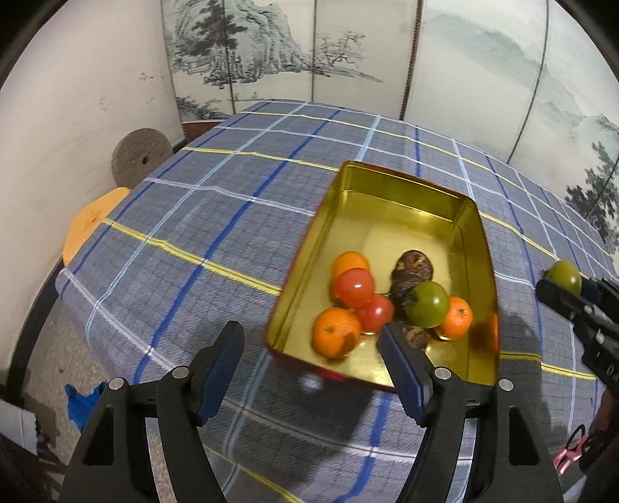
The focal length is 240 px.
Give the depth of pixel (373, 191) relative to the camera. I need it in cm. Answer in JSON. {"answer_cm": 29.0}
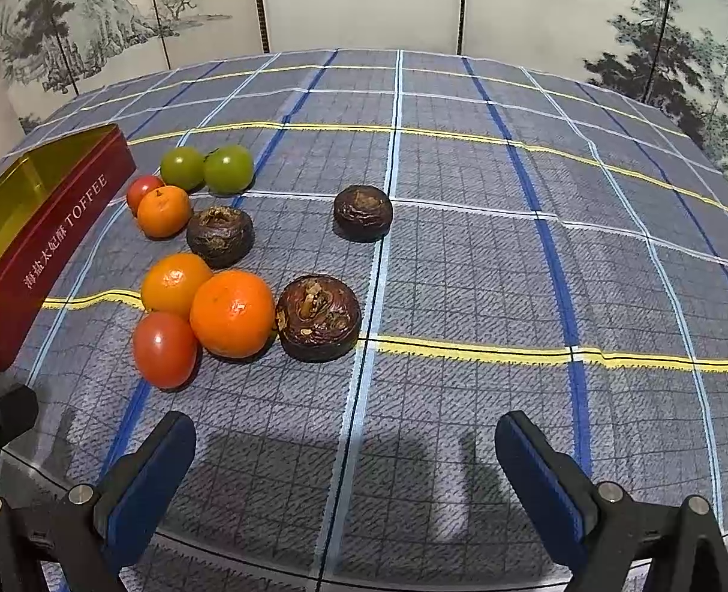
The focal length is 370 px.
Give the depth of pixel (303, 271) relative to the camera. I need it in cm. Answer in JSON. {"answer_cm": 20.0}
